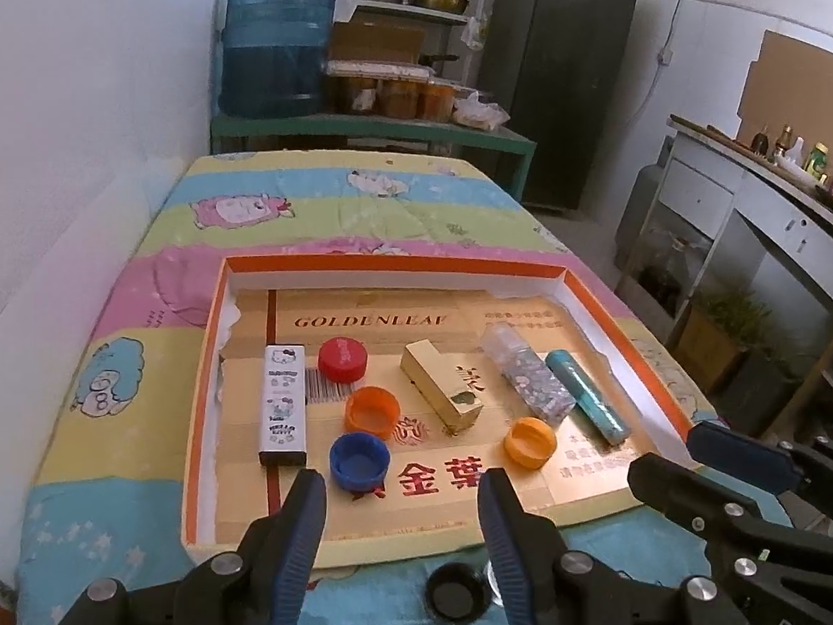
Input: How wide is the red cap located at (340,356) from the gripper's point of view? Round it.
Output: 0.03 meters
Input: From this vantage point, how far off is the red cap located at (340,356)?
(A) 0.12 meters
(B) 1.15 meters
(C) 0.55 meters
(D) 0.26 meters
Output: D
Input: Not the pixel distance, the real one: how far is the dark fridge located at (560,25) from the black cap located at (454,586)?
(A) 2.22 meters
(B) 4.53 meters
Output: A
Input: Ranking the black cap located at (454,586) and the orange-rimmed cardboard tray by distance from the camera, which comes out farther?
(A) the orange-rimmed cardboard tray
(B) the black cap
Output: A
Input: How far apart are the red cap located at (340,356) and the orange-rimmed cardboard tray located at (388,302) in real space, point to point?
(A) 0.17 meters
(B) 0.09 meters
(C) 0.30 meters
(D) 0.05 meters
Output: B
